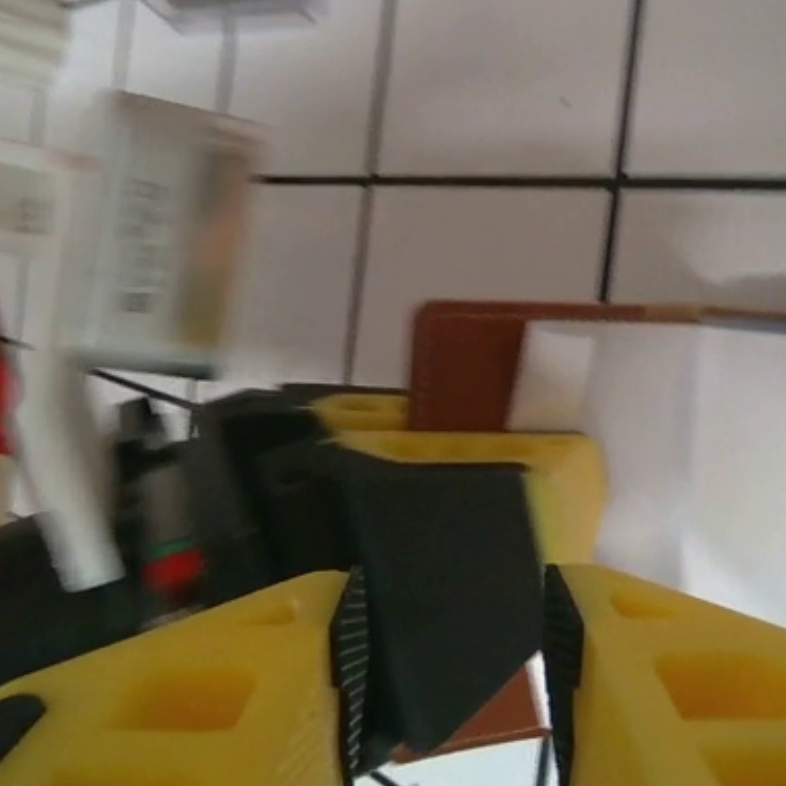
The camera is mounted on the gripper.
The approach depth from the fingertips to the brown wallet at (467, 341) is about 3.5 in.
